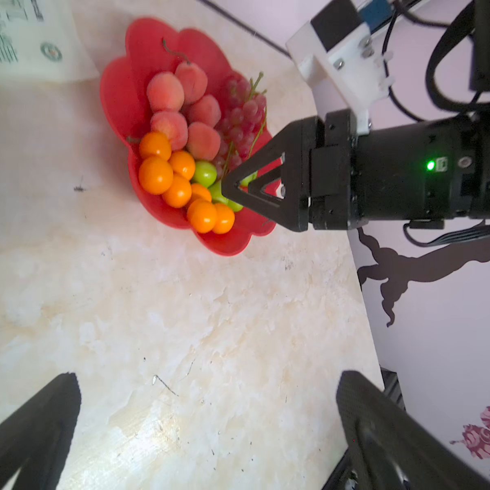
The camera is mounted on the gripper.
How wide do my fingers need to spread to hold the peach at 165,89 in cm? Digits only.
4.0
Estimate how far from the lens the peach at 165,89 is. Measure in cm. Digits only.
29.3
